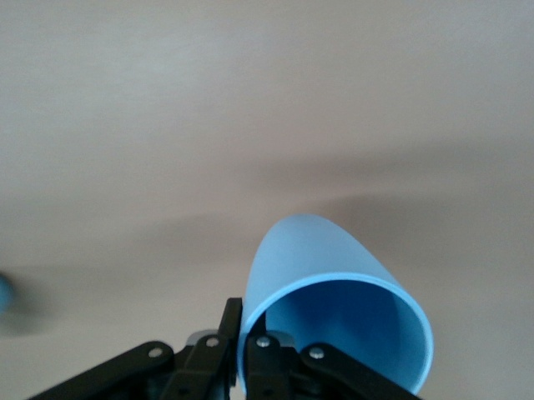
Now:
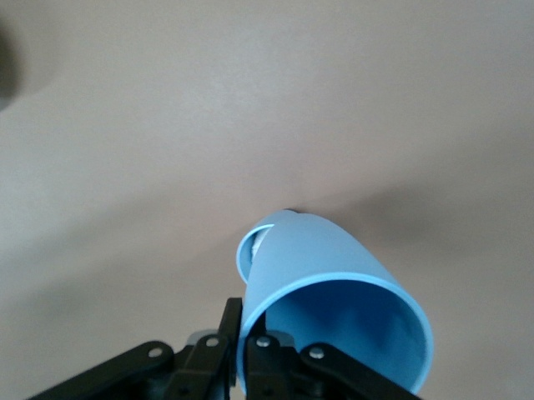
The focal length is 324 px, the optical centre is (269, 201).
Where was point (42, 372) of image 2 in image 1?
out of view
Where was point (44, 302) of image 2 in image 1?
out of view
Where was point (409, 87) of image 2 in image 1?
[122, 187]
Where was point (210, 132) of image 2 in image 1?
out of view
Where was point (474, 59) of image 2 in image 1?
[185, 177]
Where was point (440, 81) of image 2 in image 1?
[152, 189]
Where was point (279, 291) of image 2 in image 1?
moved
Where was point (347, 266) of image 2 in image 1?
moved
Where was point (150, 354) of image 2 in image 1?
on the gripper
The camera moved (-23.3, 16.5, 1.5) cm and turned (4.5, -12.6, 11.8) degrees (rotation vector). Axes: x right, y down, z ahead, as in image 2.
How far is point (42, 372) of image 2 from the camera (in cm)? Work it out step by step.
Same point in image 1: out of view, so can't triangulate
Estimated depth ≈ 54.5 cm
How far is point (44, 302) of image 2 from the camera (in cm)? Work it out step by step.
Same point in image 1: out of view, so can't triangulate
Estimated depth ≈ 51.0 cm
